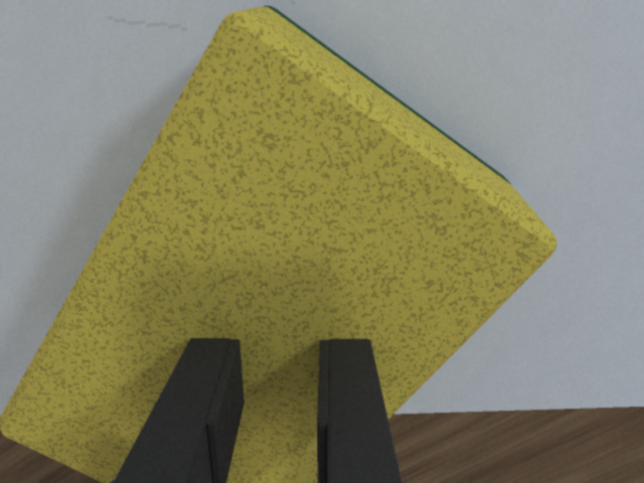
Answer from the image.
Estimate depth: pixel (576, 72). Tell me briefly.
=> Somewhere near 4.6 inches.
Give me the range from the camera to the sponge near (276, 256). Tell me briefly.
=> About 3.9 inches from the camera.
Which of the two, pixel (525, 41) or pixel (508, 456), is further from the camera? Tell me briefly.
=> Pixel (508, 456).
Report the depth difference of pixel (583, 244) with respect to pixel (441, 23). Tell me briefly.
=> Pixel (583, 244) is 0.8 inches farther back.
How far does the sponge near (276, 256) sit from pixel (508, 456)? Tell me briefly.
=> Roughly 4.5 inches.
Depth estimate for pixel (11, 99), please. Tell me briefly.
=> Approximately 4.9 inches.
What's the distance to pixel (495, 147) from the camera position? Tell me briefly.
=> 4.9 inches or so.
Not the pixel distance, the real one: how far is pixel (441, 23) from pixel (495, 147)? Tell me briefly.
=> It comes to 1.2 inches.
